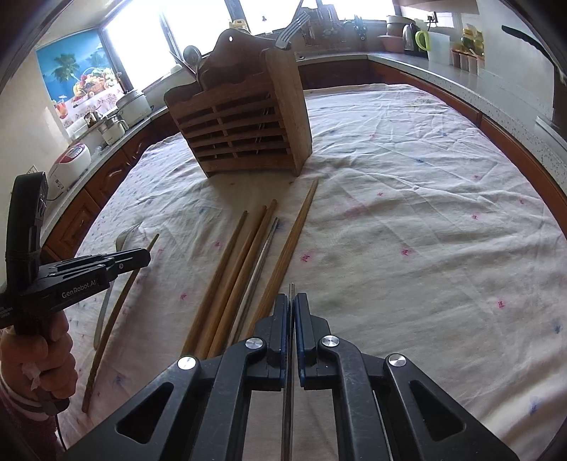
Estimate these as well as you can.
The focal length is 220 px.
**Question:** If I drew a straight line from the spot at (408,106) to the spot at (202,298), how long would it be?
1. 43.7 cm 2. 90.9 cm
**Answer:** 1.

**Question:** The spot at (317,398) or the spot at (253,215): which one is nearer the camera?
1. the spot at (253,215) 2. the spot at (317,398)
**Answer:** 2.

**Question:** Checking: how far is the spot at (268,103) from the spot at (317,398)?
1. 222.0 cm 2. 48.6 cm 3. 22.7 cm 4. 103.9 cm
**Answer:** 3.

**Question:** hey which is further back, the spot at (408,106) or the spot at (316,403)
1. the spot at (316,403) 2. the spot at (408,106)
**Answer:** 2.

